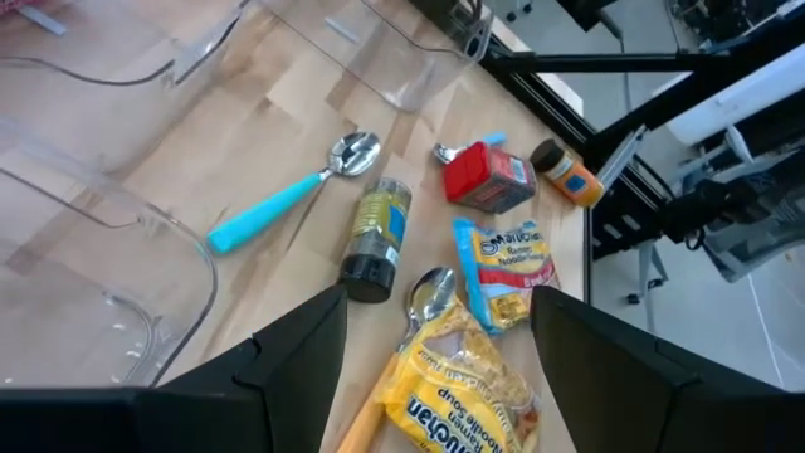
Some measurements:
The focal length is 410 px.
1. Identify whether the snack packet at pixel (507, 263) is left or right of the gripper in the image.
Right
2. Along the approach direction, how far is the snack packet at pixel (507, 263) past the fingertips, in cm?
About 28.0 centimeters
